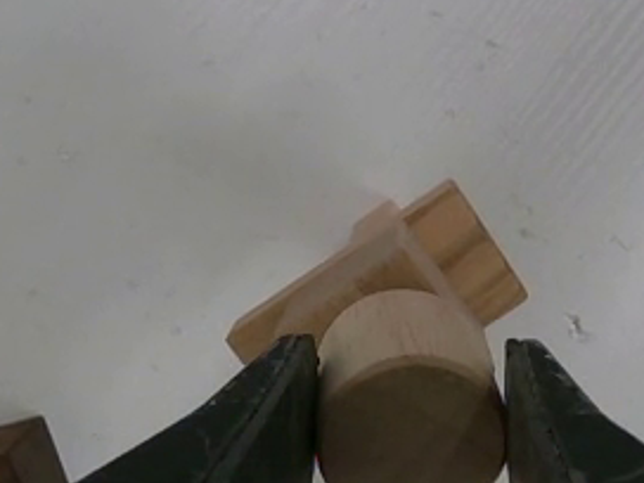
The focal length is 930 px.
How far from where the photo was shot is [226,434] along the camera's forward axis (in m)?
0.104

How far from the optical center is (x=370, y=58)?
0.274 metres

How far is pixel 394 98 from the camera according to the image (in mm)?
276

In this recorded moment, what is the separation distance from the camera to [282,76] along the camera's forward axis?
0.277 meters

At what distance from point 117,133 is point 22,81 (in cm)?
3.0

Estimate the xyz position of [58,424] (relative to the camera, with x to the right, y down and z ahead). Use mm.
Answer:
(-82, 58, 304)

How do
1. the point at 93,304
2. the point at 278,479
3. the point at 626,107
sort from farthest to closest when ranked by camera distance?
the point at 93,304 > the point at 626,107 > the point at 278,479

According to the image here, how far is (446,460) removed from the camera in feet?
0.449

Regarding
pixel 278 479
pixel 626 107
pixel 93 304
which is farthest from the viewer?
pixel 93 304

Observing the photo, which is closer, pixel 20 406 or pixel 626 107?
pixel 626 107

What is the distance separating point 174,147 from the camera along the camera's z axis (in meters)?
0.283

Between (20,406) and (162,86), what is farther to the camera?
(20,406)

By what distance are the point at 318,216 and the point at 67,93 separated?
81 millimetres

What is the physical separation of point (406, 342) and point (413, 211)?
59 millimetres

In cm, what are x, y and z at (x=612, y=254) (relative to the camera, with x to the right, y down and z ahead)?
(9.0, 0.4, 28.0)

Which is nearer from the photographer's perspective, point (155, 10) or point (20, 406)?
point (155, 10)

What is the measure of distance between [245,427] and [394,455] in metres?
0.038

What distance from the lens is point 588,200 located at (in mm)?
277

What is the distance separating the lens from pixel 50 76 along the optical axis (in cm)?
28.2

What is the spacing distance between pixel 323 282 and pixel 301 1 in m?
0.126

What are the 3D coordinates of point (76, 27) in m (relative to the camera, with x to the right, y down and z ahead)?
(-0.070, -0.062, 0.279)

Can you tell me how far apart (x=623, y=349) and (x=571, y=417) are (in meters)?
0.196

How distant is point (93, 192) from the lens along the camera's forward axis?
288 millimetres
